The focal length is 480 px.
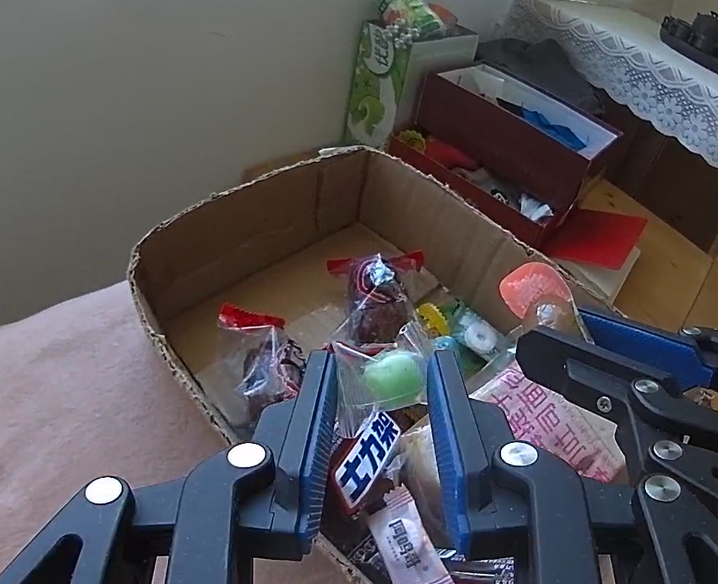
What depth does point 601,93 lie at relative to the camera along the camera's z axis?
90.5 centimetres

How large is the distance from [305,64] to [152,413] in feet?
2.15

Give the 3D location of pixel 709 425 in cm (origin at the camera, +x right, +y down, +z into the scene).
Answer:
(7.9, 3.3, 8.5)

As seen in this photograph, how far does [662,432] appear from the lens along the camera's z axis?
93 mm

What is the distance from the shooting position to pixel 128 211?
67.0 cm

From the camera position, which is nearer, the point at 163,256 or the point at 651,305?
the point at 163,256

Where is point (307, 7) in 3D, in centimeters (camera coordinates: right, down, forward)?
(-8.5, -43.1, 63.3)

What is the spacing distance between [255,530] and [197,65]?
26.03 inches

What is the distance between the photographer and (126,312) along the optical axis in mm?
257

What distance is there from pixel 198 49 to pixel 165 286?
47.9cm

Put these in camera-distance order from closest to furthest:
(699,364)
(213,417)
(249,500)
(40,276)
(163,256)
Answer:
(249,500) → (699,364) → (213,417) → (163,256) → (40,276)

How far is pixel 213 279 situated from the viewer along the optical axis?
267 mm

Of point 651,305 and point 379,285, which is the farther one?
point 651,305

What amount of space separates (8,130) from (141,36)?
0.21m

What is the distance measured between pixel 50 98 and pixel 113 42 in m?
0.11

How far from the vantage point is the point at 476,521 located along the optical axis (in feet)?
0.23

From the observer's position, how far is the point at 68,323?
24.4cm

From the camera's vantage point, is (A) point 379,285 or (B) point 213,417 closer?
(B) point 213,417

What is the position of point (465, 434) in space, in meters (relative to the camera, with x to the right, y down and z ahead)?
(0.020, 0.028, 0.089)

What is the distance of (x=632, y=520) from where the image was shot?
2.57 inches

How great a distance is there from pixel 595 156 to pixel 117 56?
0.67 m

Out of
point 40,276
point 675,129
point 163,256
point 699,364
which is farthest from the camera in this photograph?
point 675,129

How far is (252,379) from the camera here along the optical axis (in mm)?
201
